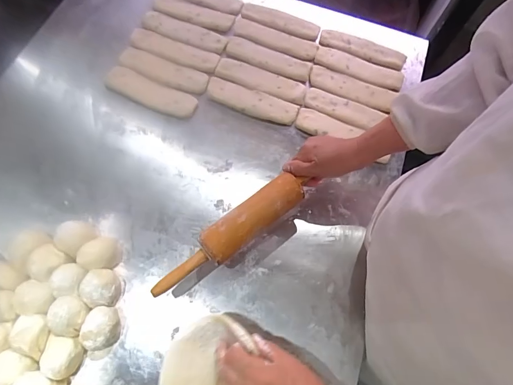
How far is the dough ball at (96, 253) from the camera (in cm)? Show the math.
Edges: (76, 253), (122, 253)
Physical size ≈ 7.1 cm
Apparent size = 122 − 76 = 46 px
Focal length ≈ 320 px
Distance = focal length × physical size / apparent size = 320 × 7.1 / 46 = 49.4 cm
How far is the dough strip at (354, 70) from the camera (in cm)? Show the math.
Edges: (316, 53), (402, 84)
Physical size ≈ 18.7 cm
Apparent size = √((402 − 316)² + (84 − 53)²) = 91 px
Distance = focal length × physical size / apparent size = 320 × 18.7 / 91 = 65.8 cm
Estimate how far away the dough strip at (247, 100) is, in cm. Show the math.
Edges: (206, 88), (296, 118)
Physical size ≈ 18.5 cm
Apparent size = √((296 − 206)² + (118 − 88)²) = 95 px
Distance = focal length × physical size / apparent size = 320 × 18.5 / 95 = 62.3 cm
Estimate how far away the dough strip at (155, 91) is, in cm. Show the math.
Edges: (107, 75), (194, 111)
Physical size ≈ 18.5 cm
Apparent size = √((194 − 107)² + (111 − 75)²) = 94 px
Distance = focal length × physical size / apparent size = 320 × 18.5 / 94 = 63.0 cm
